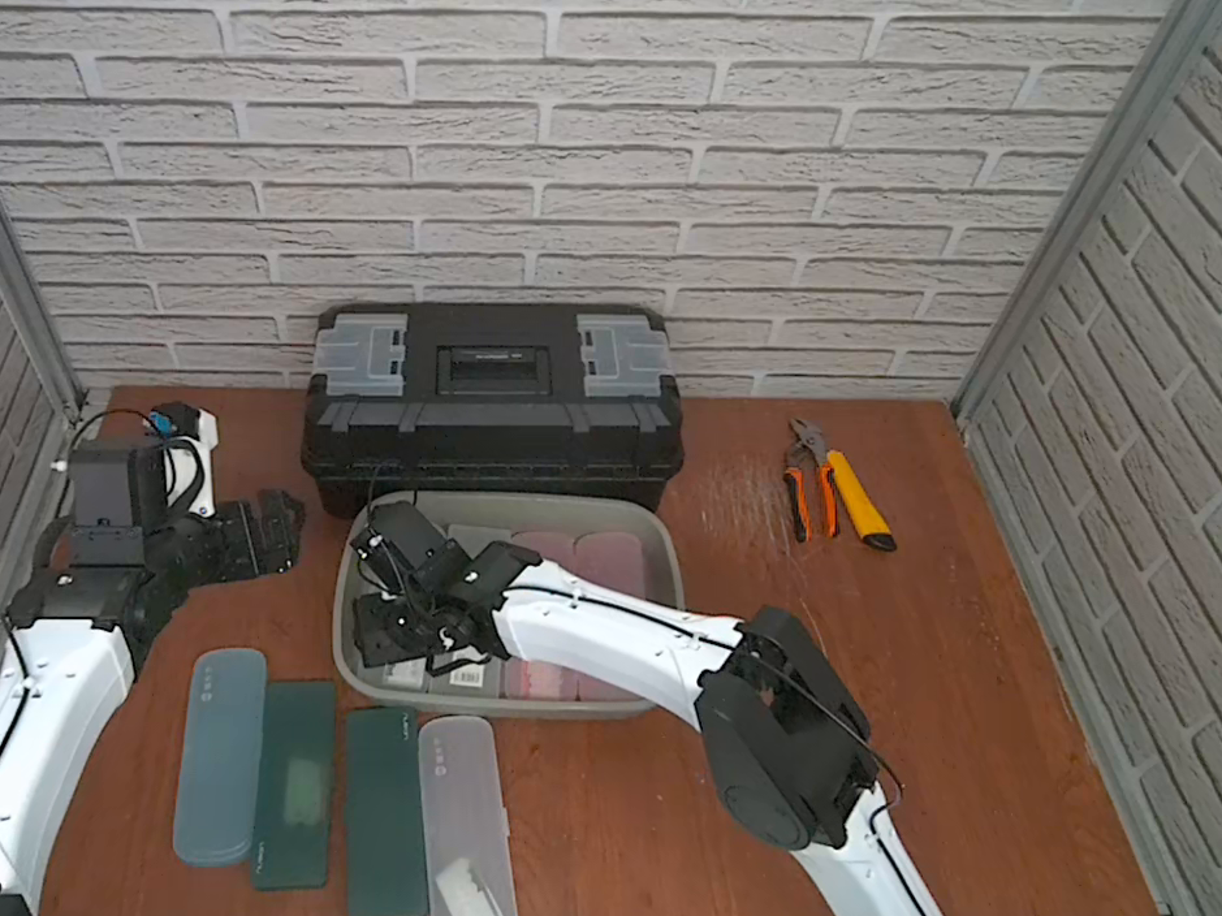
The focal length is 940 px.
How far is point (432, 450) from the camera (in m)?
1.007
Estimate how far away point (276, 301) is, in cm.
115.5
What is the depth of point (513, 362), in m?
1.025
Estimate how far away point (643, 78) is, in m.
0.940
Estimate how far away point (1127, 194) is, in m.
0.976
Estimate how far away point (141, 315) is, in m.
1.179
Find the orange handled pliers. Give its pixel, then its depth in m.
(812, 445), 1.185 m
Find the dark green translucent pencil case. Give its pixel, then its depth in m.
(292, 837), 0.863 m
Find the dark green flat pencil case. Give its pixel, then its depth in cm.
(387, 837), 86.5 cm
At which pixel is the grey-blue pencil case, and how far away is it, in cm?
(220, 763), 90.6 cm
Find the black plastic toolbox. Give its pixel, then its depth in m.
(419, 398), 0.987 m
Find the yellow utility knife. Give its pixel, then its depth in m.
(873, 531), 1.091 m
